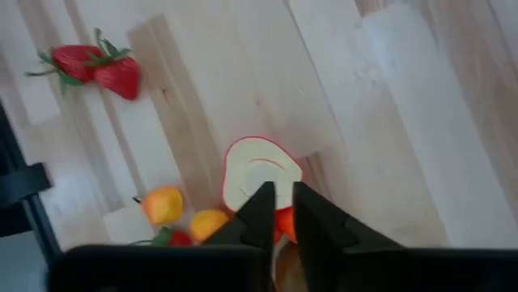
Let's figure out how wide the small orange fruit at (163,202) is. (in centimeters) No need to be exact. 3 centimeters.
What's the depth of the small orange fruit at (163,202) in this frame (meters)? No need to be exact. 0.20 meters.
